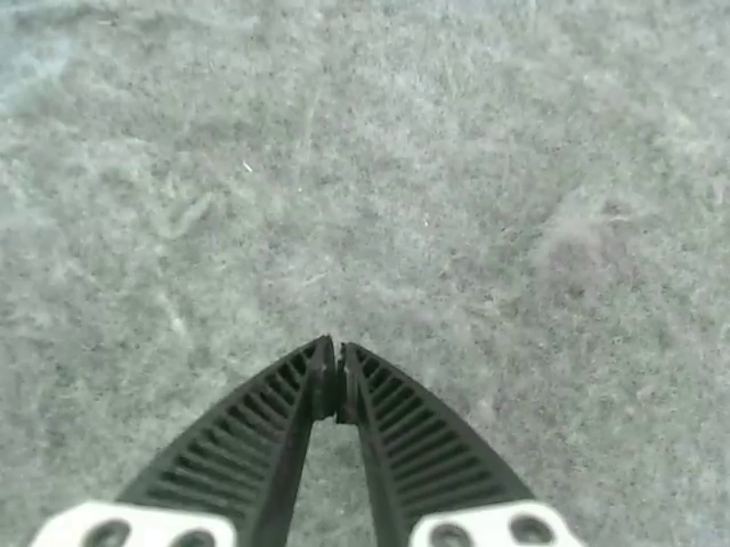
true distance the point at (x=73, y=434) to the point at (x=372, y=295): 8.3 centimeters
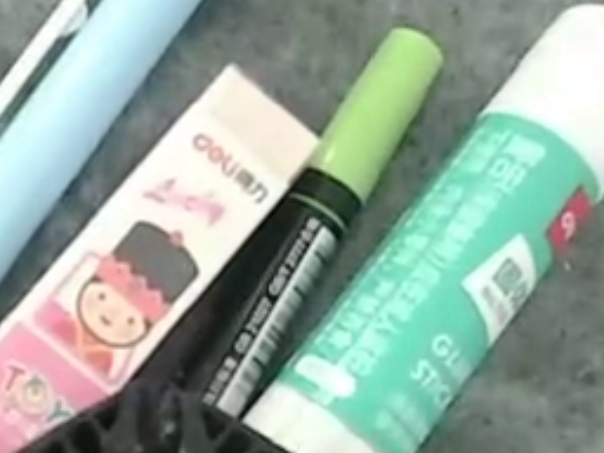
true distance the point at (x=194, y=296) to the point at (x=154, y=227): 1.0 centimeters
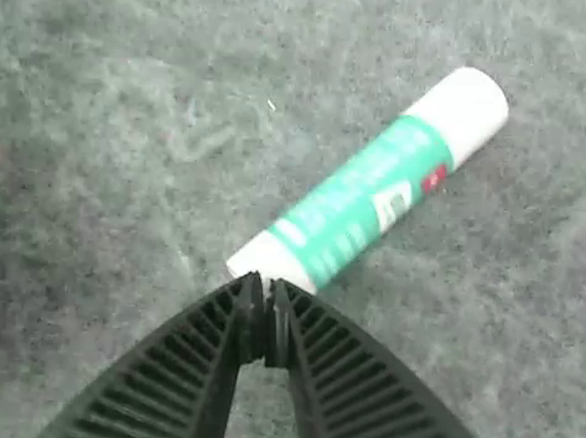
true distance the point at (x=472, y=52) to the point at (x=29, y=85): 11.9 centimeters
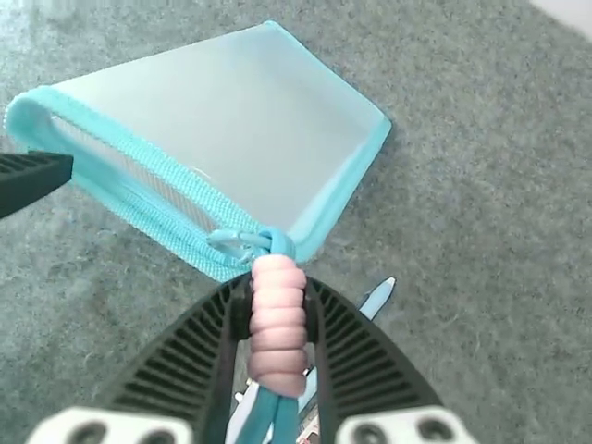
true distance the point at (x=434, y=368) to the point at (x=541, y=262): 11.5 centimeters
